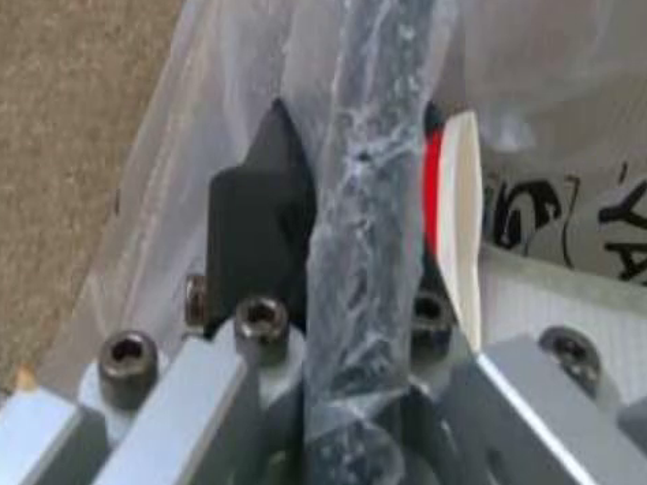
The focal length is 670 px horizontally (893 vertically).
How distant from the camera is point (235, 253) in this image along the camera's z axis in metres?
0.12

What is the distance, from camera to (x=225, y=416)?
0.286ft

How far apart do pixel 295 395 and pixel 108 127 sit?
10.85 inches

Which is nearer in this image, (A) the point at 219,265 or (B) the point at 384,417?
(B) the point at 384,417

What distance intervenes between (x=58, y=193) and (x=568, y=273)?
23.9 cm

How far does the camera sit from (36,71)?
340mm

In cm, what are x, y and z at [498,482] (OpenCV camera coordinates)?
(2.2, 2.3, 9.3)

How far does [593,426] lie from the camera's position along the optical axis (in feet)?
0.28

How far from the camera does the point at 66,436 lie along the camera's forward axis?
0.08 metres

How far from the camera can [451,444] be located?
0.10m

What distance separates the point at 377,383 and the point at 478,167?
176 mm

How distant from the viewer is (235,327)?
0.342 feet

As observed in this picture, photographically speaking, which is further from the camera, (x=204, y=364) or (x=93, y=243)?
(x=93, y=243)

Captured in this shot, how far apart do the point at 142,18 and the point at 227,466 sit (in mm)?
316

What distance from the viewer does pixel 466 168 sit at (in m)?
0.26

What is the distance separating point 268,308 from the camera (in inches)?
4.24

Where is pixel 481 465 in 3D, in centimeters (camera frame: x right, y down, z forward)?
(2.1, 2.2, 9.6)

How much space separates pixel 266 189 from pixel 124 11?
0.889 feet

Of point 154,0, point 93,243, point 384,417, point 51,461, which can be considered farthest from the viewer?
point 154,0

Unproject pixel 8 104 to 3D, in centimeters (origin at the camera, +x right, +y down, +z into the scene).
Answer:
(-16.6, -5.4, 33.1)

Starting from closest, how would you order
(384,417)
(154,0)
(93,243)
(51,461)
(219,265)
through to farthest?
(51,461) → (384,417) → (219,265) → (93,243) → (154,0)

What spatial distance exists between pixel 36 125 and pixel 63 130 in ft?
0.05
